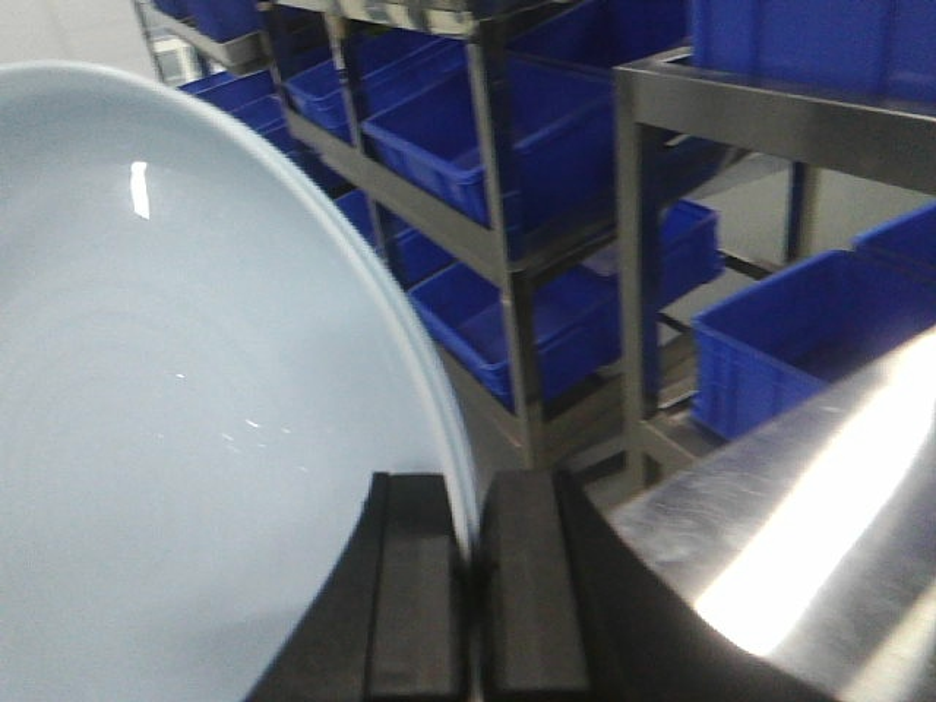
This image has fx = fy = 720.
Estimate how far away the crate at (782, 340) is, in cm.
112.1
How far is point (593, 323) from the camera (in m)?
1.487
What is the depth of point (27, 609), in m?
0.161
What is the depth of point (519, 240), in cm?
119.7
